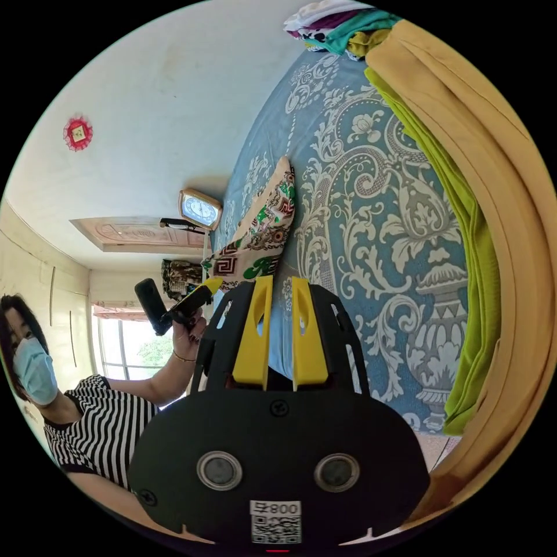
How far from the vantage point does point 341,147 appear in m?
0.195

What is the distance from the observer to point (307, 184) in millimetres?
281

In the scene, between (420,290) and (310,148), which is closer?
(420,290)

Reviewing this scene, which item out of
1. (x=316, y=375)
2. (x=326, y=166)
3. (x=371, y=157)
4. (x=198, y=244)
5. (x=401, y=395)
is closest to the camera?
(x=316, y=375)

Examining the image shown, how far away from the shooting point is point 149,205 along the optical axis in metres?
1.199

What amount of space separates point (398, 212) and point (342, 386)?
173 mm

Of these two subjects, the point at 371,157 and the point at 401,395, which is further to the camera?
the point at 371,157

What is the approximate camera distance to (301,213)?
29.9 centimetres

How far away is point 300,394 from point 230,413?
2.5 cm

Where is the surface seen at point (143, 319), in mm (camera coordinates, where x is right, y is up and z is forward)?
(-3168, -833, 2948)

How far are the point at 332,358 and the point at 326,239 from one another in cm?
20.5

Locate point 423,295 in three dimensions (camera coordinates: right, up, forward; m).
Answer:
(0.132, -0.010, 0.115)

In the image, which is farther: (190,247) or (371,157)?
(190,247)

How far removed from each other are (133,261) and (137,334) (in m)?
1.772

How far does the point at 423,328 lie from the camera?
11.2cm

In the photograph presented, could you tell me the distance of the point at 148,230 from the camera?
1.768 meters

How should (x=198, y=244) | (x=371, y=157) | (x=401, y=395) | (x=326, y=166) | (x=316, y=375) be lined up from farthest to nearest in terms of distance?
(x=198, y=244) → (x=326, y=166) → (x=371, y=157) → (x=401, y=395) → (x=316, y=375)

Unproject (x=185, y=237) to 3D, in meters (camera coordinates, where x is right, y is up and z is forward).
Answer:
(-1.449, 0.722, 2.200)

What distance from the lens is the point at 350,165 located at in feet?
0.610

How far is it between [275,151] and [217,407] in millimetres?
600

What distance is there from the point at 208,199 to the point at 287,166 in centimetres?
113.0

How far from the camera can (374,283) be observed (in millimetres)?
164

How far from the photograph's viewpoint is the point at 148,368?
2.837m
